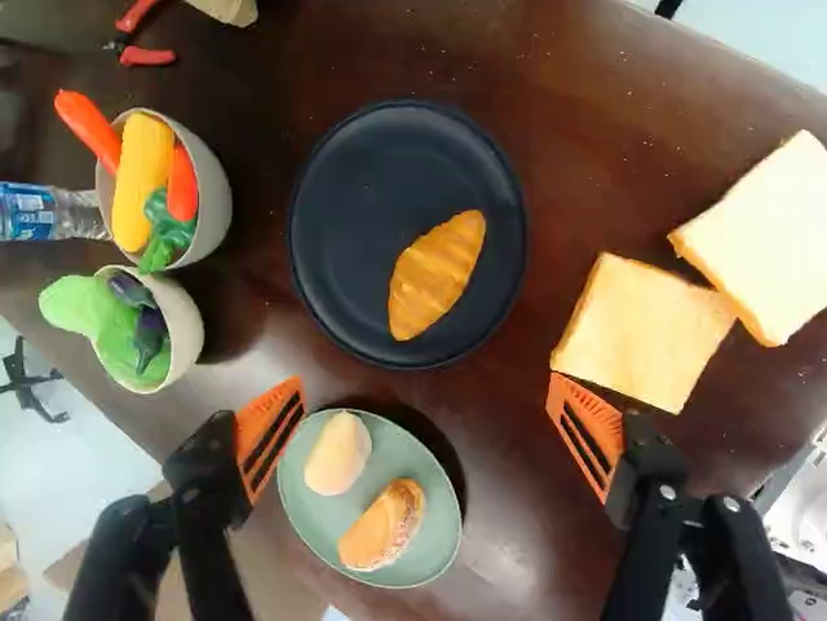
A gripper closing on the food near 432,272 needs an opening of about 64 millimetres.
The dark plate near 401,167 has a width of 250 millimetres.
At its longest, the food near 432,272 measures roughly 127 millimetres.
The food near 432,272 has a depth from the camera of 276 millimetres.
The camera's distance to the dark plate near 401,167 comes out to 302 millimetres.
